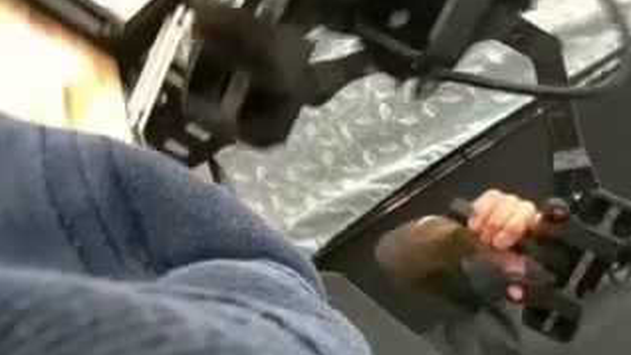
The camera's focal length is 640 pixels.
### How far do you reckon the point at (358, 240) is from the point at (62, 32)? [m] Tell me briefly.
Somewhere around 2.1 m.

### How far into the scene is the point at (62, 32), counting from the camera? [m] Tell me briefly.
Roughly 0.7 m from the viewpoint.

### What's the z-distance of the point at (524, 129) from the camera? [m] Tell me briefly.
Close to 2.4 m.

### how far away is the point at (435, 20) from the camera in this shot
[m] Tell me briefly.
About 0.3 m from the camera.

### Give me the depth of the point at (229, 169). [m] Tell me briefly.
Its depth is about 3.3 m.

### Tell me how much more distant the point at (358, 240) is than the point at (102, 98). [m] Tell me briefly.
That's about 2.0 m.

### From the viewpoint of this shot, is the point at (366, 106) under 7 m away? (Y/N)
Y

